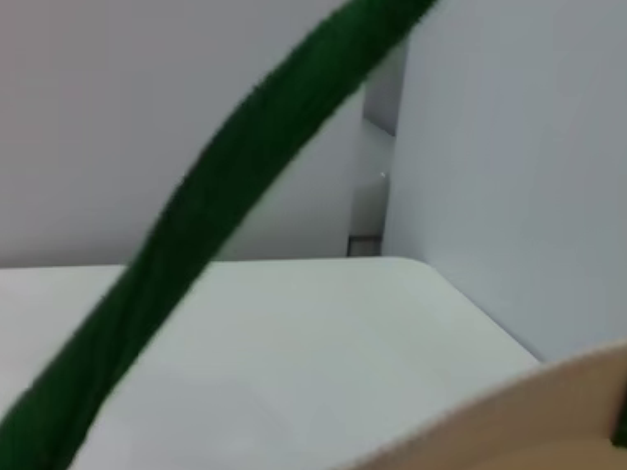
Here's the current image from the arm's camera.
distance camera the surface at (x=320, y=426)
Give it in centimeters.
55.6 cm

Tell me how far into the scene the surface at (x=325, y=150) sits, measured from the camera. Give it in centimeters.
83.9 cm

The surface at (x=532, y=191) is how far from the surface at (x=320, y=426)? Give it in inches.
9.2 in

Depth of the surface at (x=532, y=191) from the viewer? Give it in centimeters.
68.1 cm

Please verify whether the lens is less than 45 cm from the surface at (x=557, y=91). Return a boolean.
false

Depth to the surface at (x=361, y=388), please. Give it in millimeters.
603 mm

